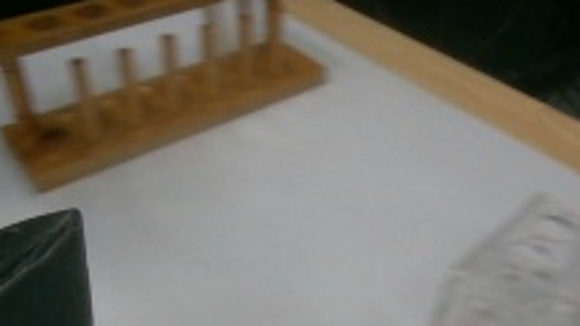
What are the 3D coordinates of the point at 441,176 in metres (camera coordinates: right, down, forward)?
(0.103, 0.009, 0.396)

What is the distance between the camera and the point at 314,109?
0.461m

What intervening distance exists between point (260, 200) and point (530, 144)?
0.764ft

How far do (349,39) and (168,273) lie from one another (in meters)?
0.363

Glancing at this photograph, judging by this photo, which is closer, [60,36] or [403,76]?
[60,36]

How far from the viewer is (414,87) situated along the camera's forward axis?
1.608ft

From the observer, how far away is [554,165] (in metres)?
0.408

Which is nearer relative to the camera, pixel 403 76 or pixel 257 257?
pixel 257 257

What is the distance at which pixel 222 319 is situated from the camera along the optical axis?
0.298m

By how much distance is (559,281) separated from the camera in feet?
0.751

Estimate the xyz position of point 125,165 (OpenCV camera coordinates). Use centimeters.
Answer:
(-11.0, 0.2, 39.8)

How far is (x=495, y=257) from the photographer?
0.238 metres

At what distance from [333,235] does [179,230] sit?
0.092 metres

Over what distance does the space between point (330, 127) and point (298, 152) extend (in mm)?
40

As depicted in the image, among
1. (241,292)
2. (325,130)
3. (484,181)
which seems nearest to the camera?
(241,292)

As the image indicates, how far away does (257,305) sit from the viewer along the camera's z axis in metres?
0.306

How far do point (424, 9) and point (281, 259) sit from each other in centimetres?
138.6

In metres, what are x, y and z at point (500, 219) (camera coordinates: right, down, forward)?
(0.133, 0.036, 0.362)

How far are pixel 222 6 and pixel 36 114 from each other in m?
0.257

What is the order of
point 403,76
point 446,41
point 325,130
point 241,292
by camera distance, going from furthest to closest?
1. point 446,41
2. point 403,76
3. point 325,130
4. point 241,292

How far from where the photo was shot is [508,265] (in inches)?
9.27

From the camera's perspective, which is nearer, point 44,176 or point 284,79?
point 44,176

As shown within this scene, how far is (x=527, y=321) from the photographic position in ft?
0.702
